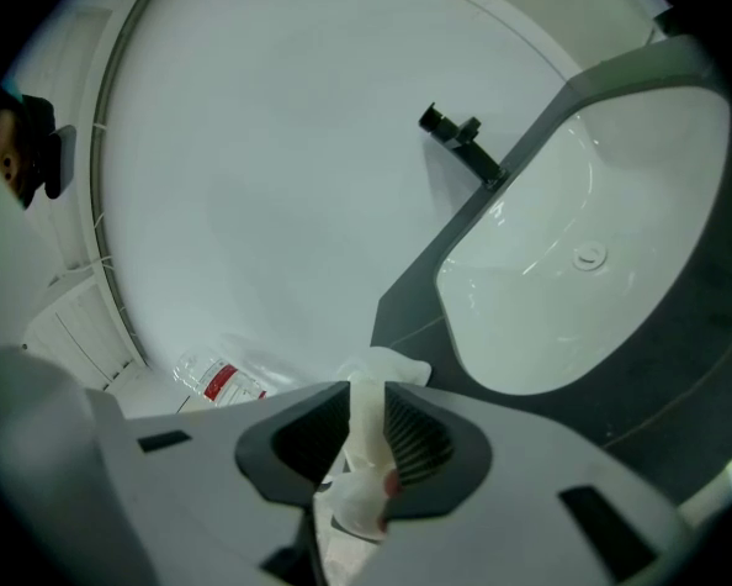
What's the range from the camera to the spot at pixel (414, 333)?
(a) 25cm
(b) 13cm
a
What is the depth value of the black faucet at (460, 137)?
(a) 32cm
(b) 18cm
b
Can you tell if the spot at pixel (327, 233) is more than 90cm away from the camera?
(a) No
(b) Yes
a
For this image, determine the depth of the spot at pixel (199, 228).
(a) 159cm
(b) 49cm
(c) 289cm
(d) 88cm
b
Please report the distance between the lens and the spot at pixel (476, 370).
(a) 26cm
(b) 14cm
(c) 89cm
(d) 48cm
b
